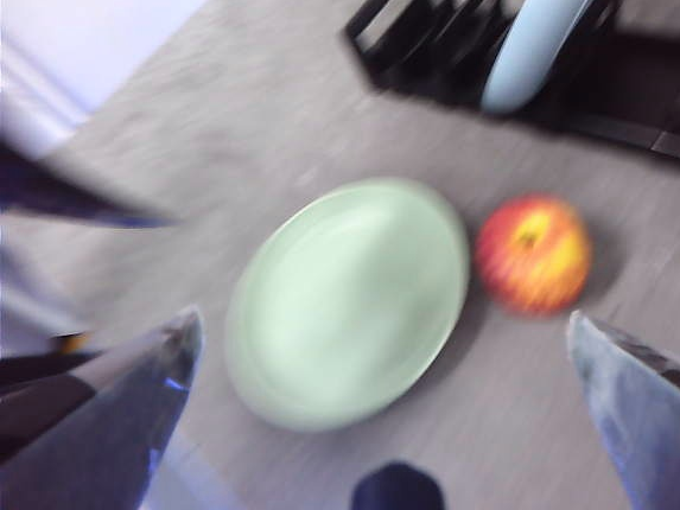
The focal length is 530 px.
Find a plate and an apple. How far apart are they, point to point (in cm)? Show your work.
Plate: pixel (349, 297), depth: about 44.5 cm
Apple: pixel (534, 242), depth: about 34.0 cm
Offset across the image: about 13.5 cm
Depth offset = 44.5 - 34.0 = 10.5 cm
Total distance = sqrt(offset across the image^2 + depth offset^2) = sqrt(13.5^2 + 10.5^2) = 17.1 cm
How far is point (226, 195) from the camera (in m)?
0.58
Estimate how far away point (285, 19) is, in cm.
73.1
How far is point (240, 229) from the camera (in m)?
0.54
